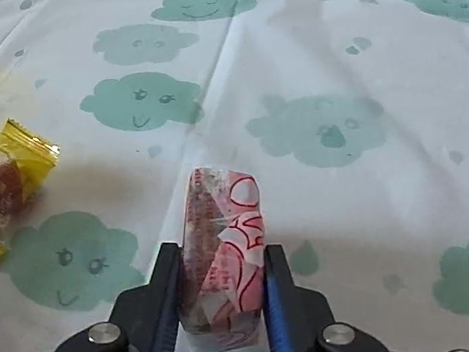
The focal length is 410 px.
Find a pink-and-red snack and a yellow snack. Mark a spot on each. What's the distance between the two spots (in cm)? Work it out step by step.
Pink-and-red snack: at (221, 306), depth ≈ 9.9 cm
Yellow snack: at (17, 161), depth ≈ 16.3 cm
Gap in the image plane ≈ 9.4 cm
Depth gap = 16.3 - 9.9 = 6.4 cm
Total distance = sqrt(gap in the image plane^2 + depth gap^2) = sqrt(9.4^2 + 6.4^2) = 11.4 cm
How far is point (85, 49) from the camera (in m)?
0.25
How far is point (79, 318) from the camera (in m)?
0.14
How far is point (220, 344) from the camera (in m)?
0.10
